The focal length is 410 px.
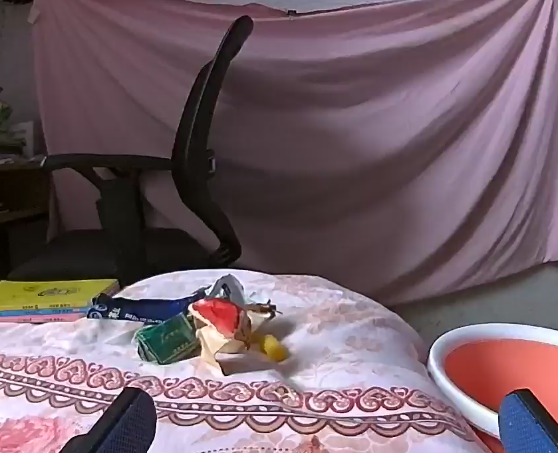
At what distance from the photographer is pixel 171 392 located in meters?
0.26

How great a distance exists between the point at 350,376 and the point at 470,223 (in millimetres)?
1082

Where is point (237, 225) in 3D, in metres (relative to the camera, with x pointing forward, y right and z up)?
(1.201, -0.123, 0.005)

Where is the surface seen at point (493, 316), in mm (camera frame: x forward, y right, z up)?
(1293, 763, -310)

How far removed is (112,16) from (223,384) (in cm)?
124.9

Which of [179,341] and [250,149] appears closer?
[179,341]

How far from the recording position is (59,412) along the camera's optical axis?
0.742 feet

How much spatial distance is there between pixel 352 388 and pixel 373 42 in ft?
3.73

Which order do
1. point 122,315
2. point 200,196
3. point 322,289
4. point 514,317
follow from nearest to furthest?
point 122,315
point 322,289
point 200,196
point 514,317

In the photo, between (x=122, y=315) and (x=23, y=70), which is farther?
(x=23, y=70)

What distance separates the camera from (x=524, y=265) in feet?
4.05

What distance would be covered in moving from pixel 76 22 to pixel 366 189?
108.7 cm

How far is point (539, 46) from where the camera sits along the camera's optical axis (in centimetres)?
111.5

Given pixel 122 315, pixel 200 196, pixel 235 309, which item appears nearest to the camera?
pixel 235 309

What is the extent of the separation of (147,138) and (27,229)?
558 millimetres

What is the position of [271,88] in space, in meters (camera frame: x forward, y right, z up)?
(1.158, -0.029, 0.405)

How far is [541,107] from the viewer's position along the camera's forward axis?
114.2 centimetres

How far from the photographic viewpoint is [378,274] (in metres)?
1.22

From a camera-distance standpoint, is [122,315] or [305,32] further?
[305,32]

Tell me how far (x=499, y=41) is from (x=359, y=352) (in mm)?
1292

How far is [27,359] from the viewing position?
28.7 cm

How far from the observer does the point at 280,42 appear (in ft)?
3.72

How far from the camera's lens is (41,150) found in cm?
113.8
